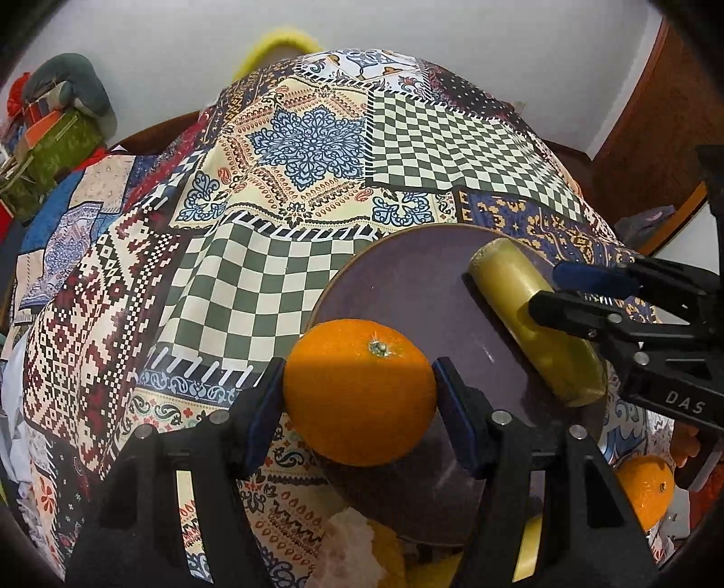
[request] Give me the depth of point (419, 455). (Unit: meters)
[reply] 0.120 meters
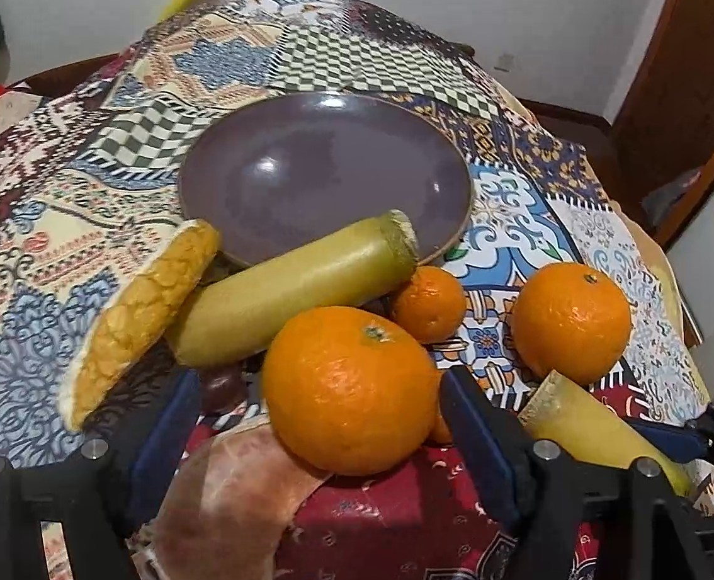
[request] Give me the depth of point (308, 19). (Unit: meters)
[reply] 0.462 meters
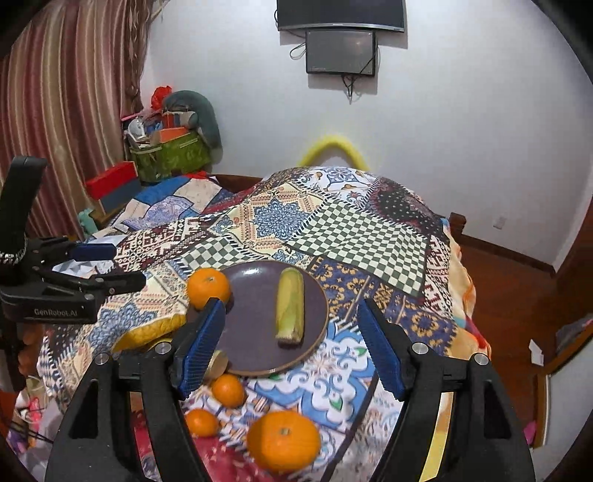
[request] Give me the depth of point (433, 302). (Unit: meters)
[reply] 0.328 meters
